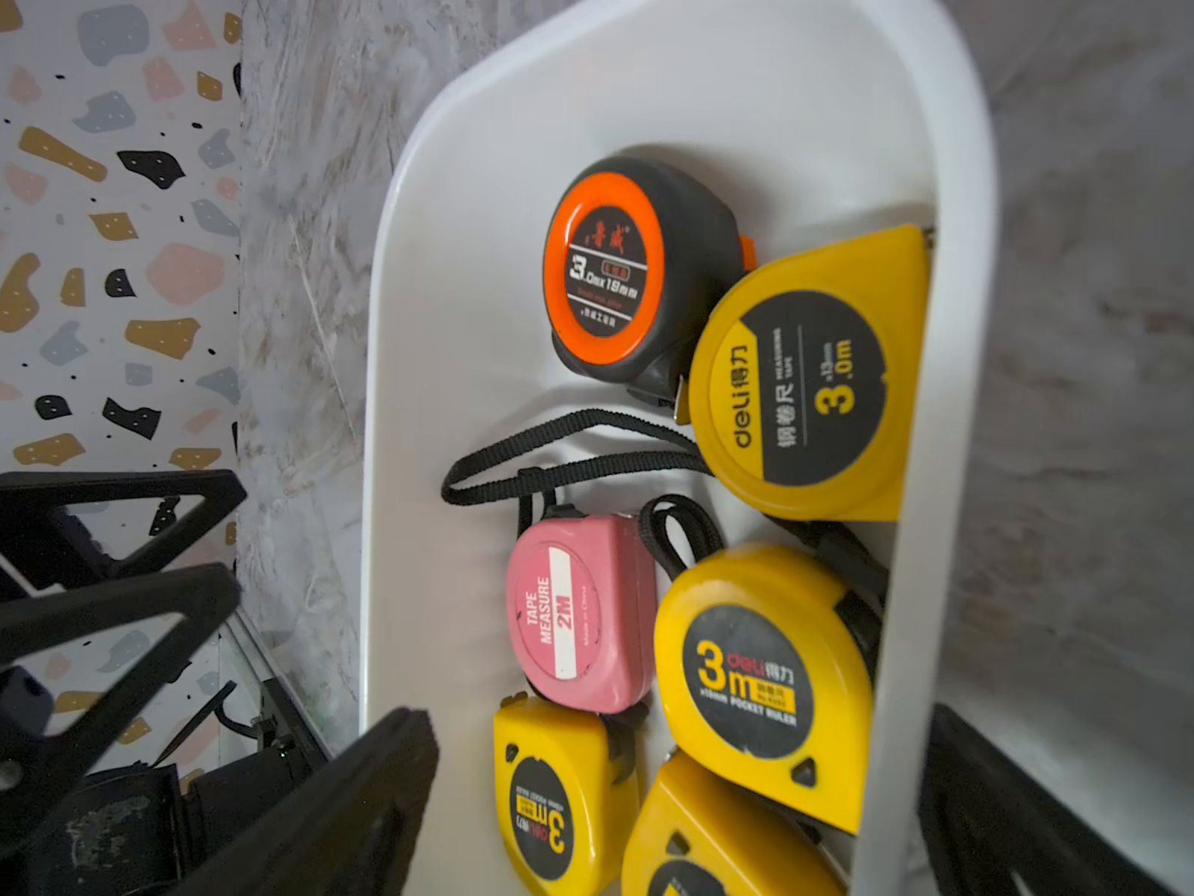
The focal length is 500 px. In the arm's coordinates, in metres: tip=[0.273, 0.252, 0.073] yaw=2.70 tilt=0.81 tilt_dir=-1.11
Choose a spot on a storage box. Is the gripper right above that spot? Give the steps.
Storage box: at (446, 271)
Where the gripper would land: (747, 682)
Error right in the picture ≈ -0.103 m
Error up in the picture ≈ 0.103 m
Picture right, in the arm's axes = (cos(yaw), sin(yaw)) = (cos(2.70), sin(2.70)) = (-0.904, 0.427)
Picture up, in the arm's axes = (-sin(yaw), cos(yaw)) = (-0.427, -0.904)
Move = error right * picture right + error up * picture up = -0.103 * (-0.904, 0.427) + 0.103 * (-0.427, -0.904) = (0.049, -0.137) m
New position = tip + move = (0.273, 0.252) + (0.049, -0.137) = (0.322, 0.115) m
Distance to move = sqrt(0.049^2 + (-0.137)^2) = 0.145 m
Lined up (within 0.02 m)? 0.145 >= 0.02, so no
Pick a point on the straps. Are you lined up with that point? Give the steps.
Straps: at (605, 467)
Where the gripper would land: (747, 682)
Error right in the picture ≈ -0.057 m
Error up in the picture ≈ 0.044 m
Picture right, in the arm's axes = (cos(yaw), sin(yaw)) = (cos(2.70), sin(2.70)) = (-0.904, 0.427)
Picture up, in the arm's axes = (-sin(yaw), cos(yaw)) = (-0.427, -0.904)
Move = error right * picture right + error up * picture up = -0.057 * (-0.904, 0.427) + 0.044 * (-0.427, -0.904) = (0.033, -0.064) m
New position = tip + move = (0.273, 0.252) + (0.033, -0.064) = (0.306, 0.188) m
Distance to move = sqrt(0.033^2 + (-0.064)^2) = 0.072 m
Lined up (within 0.02 m)? 0.072 >= 0.02, so no
